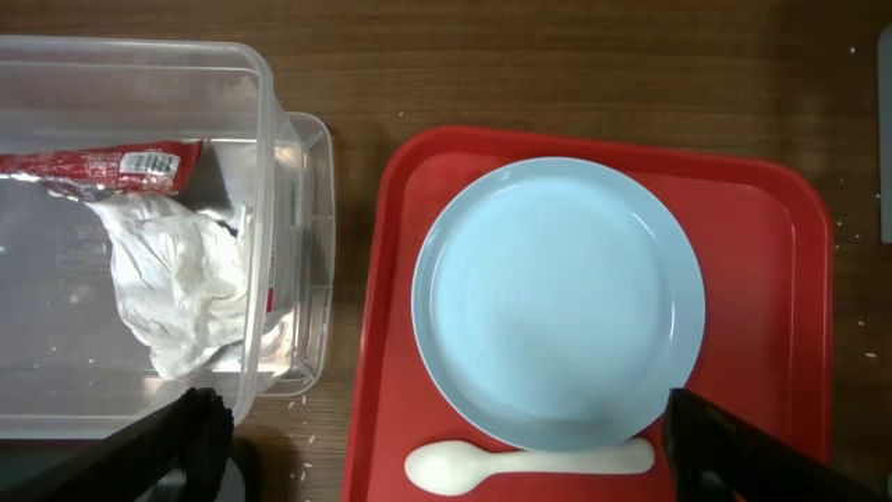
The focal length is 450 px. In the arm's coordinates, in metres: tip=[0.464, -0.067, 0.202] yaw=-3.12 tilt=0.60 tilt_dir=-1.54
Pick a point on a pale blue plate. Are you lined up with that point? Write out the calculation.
Pale blue plate: at (559, 304)
Where the gripper would land if it went straight down: (445, 347)
Gap right in the image ≈ 0.075 m
Gap up in the image ≈ 0.028 m
Image right, in the arm's axes = (cos(yaw), sin(yaw)) = (cos(-3.12), sin(-3.12)) = (-1.000, -0.022)
Image up, in the arm's axes = (-sin(yaw), cos(yaw)) = (0.022, -1.000)
Move = gap right × image right + gap up × image up = 0.075 × (-1.000, -0.022) + 0.028 × (0.022, -1.000) = (-0.074, -0.030) m
Goal = tip + move = (0.464, -0.067) + (-0.074, -0.030) = (0.390, -0.097) m
Length of the move = √((-0.074)² + (-0.030)²) = 0.080 m
Lined up (within 0.02 m)? 0.080 ≥ 0.02, so no
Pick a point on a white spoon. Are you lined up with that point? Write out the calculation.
White spoon: at (448, 466)
Where the gripper would land if it went straight down: (445, 347)
Gap right in the image ≈ 0.001 m
Gap up in the image ≈ -0.073 m
Image right, in the arm's axes = (cos(yaw), sin(yaw)) = (cos(-3.12), sin(-3.12)) = (-1.000, -0.022)
Image up, in the arm's axes = (-sin(yaw), cos(yaw)) = (0.022, -1.000)
Move = gap right × image right + gap up × image up = 0.001 × (-1.000, -0.022) + (-0.073) × (0.022, -1.000) = (-0.003, 0.073) m
Goal = tip + move = (0.464, -0.067) + (-0.003, 0.073) = (0.461, 0.006) m
Length of the move = √((-0.003)² + 0.073²) = 0.073 m
Lined up (within 0.02 m)? 0.073 ≥ 0.02, so no
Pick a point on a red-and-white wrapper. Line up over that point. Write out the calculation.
Red-and-white wrapper: at (94, 173)
Where the gripper would land if it went straight down: (445, 347)
Gap right in the image ≈ -0.220 m
Gap up in the image ≈ 0.105 m
Image right, in the arm's axes = (cos(yaw), sin(yaw)) = (cos(-3.12), sin(-3.12)) = (-1.000, -0.022)
Image up, in the arm's axes = (-sin(yaw), cos(yaw)) = (0.022, -1.000)
Move = gap right × image right + gap up × image up = -0.220 × (-1.000, -0.022) + 0.105 × (0.022, -1.000) = (0.222, -0.100) m
Goal = tip + move = (0.464, -0.067) + (0.222, -0.100) = (0.686, -0.167) m
Length of the move = √(0.222² + (-0.100)²) = 0.243 m
Lined up to begin with (within 0.02 m)? 0.243 ≥ 0.02, so no
